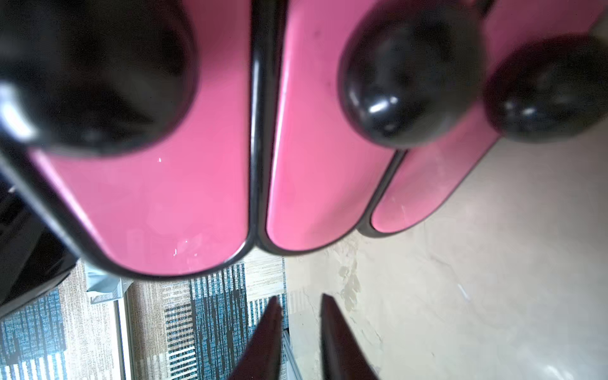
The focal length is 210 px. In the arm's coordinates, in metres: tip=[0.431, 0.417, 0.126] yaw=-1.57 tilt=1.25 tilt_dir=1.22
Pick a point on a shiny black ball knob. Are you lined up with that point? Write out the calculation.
Shiny black ball knob: pixel (408, 85)
Where the gripper would land if lowered vertically: (469, 269)
Gap right in the picture ≈ 0.045 m (as if seen from straight overhead; perspective puts the point's pixel left of the landing spot)
Gap up in the picture ≈ 0.077 m
Picture right, in the arm's axes = (cos(yaw), sin(yaw)) = (cos(-1.57), sin(-1.57)) = (0.001, -1.000)
Picture up, in the arm's axes = (-sin(yaw), cos(yaw)) = (1.000, 0.001)
Move = gap right × picture right + gap up × picture up = 0.045 × (0.001, -1.000) + 0.077 × (1.000, 0.001) = (0.077, -0.045) m
Goal = tip + move = (0.431, 0.417) + (0.077, -0.045) = (0.508, 0.372) m
Distance to move = √(0.077² + (-0.045)²) = 0.089 m
Lined up (within 0.02 m)? 0.089 ≥ 0.02, so no
